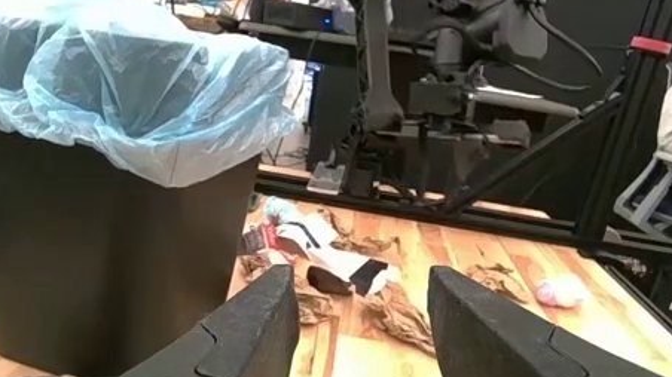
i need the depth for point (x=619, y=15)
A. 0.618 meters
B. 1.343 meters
B.
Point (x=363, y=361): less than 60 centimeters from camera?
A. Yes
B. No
A.
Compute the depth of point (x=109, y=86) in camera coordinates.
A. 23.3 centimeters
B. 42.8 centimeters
A.
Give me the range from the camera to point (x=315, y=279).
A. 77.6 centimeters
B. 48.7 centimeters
B.
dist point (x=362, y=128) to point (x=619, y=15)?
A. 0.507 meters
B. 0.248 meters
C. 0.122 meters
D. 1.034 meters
D.
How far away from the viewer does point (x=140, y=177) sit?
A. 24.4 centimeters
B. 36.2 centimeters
A.
